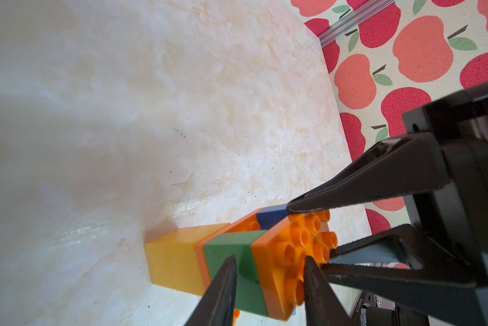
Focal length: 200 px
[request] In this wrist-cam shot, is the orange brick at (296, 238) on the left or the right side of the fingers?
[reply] Right for the orange brick at (296, 238).
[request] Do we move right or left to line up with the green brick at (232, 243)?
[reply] Left, judging by the image.
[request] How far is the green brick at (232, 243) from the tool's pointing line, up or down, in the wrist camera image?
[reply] Moving 0.2 centimeters up aligns it.
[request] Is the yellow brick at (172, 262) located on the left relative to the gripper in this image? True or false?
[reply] True.
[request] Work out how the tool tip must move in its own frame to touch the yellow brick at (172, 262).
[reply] Go 6.9 centimeters left, 4.2 centimeters down and 3.2 centimeters forward.
